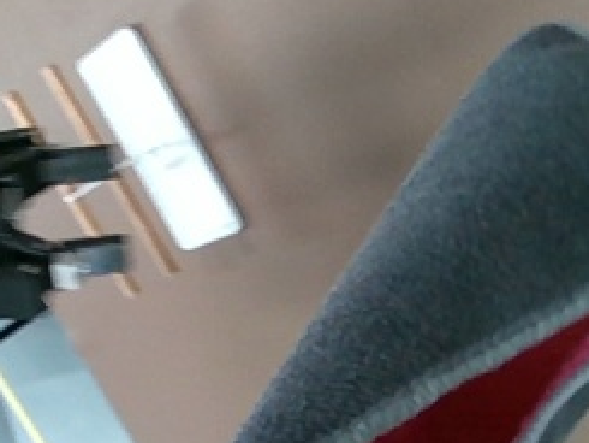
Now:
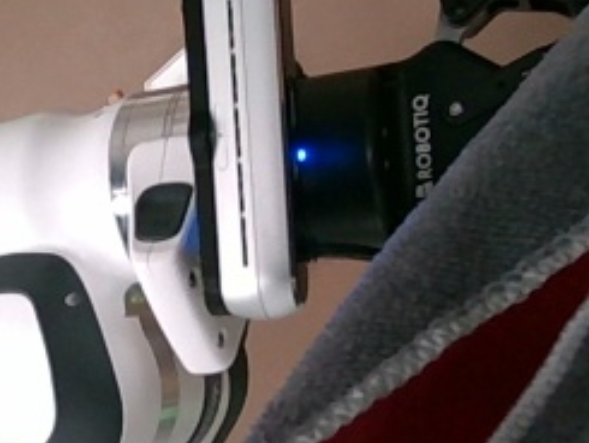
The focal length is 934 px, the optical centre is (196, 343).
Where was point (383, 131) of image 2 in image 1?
moved
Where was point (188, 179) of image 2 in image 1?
moved
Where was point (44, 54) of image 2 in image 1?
out of view
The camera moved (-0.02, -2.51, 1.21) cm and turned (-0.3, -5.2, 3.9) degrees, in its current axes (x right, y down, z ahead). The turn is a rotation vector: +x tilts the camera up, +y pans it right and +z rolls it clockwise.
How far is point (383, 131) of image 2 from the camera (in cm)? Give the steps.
Same point in image 1: it moved, so can't triangulate
Depth ~ 33.5 cm
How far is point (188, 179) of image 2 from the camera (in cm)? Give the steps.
Same point in image 1: it moved, so can't triangulate
Depth ~ 36.2 cm
